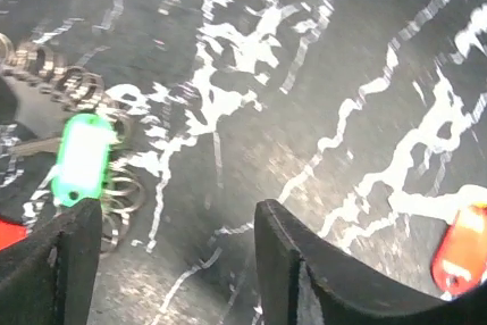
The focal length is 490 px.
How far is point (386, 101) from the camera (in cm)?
25.7
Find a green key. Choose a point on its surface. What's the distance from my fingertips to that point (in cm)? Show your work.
Where the fingertips would meet: pixel (175, 210), depth ≈ 14.9 cm
Green key: pixel (85, 143), depth ≈ 24.7 cm
Ahead = object depth − fingertip depth = 24.7 − 14.9 = 9.8 cm
Right of the fingertips ≈ -5.0 cm
Down from the fingertips ≈ -2.2 cm
Total distance = √(ahead² + right² + down²) = √(9.8² + (-5.0)² + (-2.2)²) = 11.2 cm
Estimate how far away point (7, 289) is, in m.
0.08
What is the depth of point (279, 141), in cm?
26.0
